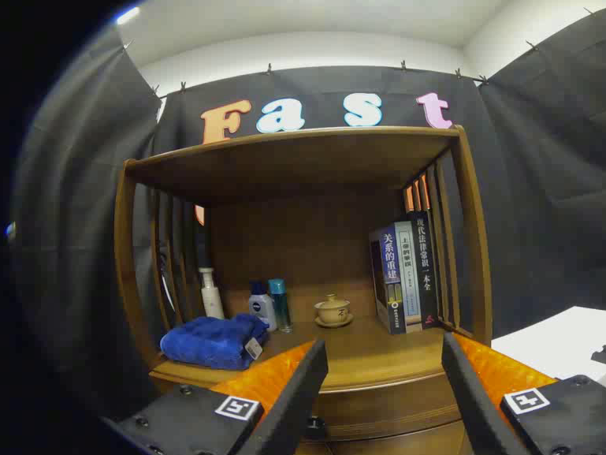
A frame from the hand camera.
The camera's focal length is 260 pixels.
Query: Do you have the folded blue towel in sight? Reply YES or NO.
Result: YES
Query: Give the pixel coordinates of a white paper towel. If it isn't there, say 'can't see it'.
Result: can't see it
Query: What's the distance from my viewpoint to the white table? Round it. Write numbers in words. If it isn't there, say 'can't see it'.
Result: thirty-one centimetres
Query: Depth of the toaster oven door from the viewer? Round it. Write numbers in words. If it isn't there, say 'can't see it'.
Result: can't see it
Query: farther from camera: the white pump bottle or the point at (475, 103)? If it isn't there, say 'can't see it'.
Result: the point at (475, 103)
